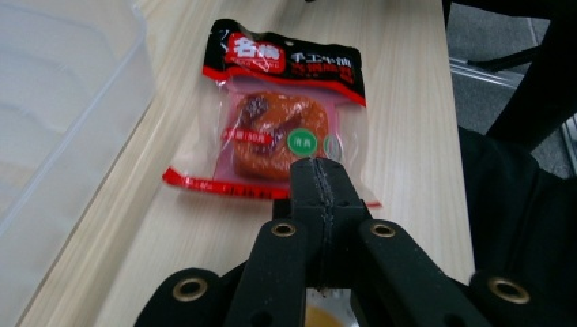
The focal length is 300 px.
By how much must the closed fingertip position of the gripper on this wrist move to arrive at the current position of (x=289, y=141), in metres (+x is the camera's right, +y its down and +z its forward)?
(-0.009, -0.020, 0.051)

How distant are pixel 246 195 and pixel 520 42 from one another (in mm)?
1641

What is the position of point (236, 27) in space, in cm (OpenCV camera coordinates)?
(-3.8, -9.9, 21.4)

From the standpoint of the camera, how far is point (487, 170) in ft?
0.830

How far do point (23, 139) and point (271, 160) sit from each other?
5.79 inches

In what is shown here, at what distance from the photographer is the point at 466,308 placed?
4.8 centimetres

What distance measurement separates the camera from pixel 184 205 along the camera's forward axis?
6.47 inches

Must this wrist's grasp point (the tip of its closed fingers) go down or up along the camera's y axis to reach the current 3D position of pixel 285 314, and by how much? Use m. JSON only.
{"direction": "down", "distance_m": 0.016}

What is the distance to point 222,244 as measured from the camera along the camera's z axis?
0.156m

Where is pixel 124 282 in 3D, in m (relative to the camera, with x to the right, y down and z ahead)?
(-0.080, 0.058, 0.142)

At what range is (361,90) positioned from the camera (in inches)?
8.21

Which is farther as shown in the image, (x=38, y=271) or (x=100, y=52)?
(x=100, y=52)

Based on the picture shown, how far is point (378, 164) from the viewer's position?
19.1 centimetres

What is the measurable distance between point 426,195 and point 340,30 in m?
0.155

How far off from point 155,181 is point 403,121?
168 millimetres

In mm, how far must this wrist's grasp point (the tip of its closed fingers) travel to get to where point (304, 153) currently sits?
51

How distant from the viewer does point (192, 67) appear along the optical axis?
0.214 m

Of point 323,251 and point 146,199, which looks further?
point 146,199

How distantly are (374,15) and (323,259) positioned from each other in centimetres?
25.7

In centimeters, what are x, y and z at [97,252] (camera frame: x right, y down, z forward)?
(-9.6, 4.5, 14.8)

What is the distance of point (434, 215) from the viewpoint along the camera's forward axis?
17.7 centimetres

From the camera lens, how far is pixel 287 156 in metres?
0.161

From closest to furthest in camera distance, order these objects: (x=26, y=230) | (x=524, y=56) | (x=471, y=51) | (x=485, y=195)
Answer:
1. (x=26, y=230)
2. (x=485, y=195)
3. (x=524, y=56)
4. (x=471, y=51)

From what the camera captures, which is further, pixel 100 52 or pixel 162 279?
pixel 100 52

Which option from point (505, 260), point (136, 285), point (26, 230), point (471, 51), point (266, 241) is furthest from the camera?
point (471, 51)

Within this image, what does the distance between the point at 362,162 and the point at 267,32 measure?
0.133 meters

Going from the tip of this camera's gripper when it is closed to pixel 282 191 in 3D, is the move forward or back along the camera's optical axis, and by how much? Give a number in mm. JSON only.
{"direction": "forward", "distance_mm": 46}
